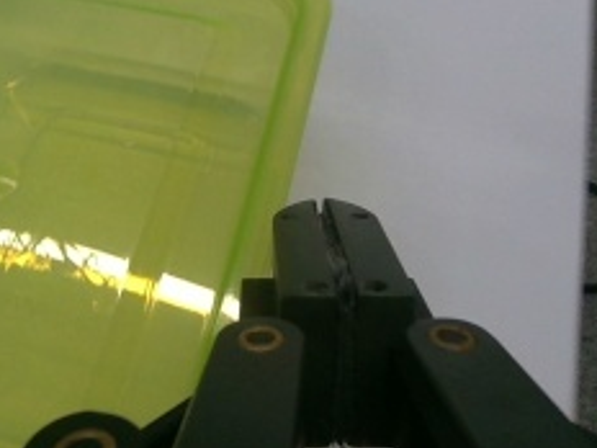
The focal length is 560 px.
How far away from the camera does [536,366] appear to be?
0.155 m

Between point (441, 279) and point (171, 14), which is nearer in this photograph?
point (441, 279)

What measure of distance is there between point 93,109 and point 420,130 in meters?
0.107

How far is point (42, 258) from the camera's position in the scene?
0.159m

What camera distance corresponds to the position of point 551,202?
0.176m

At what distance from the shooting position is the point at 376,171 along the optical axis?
0.576ft

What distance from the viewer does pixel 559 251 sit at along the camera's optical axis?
0.170 metres

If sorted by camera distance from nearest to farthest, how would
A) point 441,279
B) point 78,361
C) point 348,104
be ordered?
point 78,361 < point 441,279 < point 348,104

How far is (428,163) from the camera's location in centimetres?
17.8

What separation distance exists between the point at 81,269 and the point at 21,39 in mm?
90

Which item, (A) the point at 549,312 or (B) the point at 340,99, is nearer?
(A) the point at 549,312

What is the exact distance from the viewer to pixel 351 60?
0.192 meters

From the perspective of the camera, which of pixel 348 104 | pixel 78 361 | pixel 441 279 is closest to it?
pixel 78 361

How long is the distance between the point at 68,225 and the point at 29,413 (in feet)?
0.181

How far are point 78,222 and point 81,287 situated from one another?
0.021 meters

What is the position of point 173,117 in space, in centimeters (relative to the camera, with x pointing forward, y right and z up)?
(18.0, -4.1, 3.5)

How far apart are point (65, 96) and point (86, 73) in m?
0.011

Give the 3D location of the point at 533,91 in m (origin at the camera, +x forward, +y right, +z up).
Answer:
(0.193, 0.080, 0.045)

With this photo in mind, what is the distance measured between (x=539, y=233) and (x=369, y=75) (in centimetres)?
7.4

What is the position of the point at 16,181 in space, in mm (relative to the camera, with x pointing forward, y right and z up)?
(168, -87, 13)

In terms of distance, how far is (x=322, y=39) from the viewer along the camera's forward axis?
187 millimetres

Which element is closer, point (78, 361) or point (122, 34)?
point (78, 361)

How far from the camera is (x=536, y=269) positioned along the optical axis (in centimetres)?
16.7
